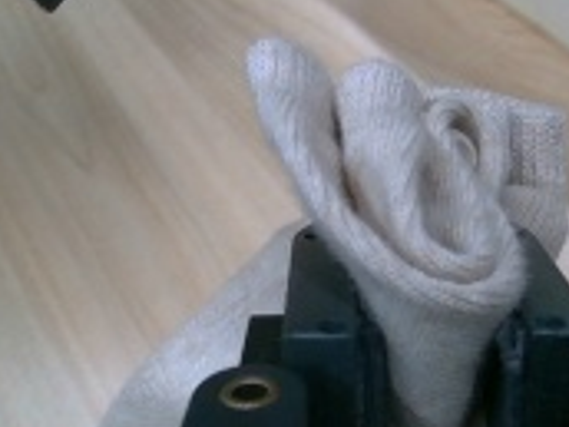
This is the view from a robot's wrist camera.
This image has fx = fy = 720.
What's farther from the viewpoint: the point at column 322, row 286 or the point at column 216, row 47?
I think the point at column 216, row 47.
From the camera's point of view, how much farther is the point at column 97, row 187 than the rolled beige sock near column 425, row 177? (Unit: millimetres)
The point at column 97, row 187 sits 186mm further back.
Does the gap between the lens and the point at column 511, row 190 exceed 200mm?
No
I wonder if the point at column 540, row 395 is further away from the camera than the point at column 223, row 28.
No
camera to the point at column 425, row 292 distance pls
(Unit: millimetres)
The camera is 76mm from the point at column 425, row 292.
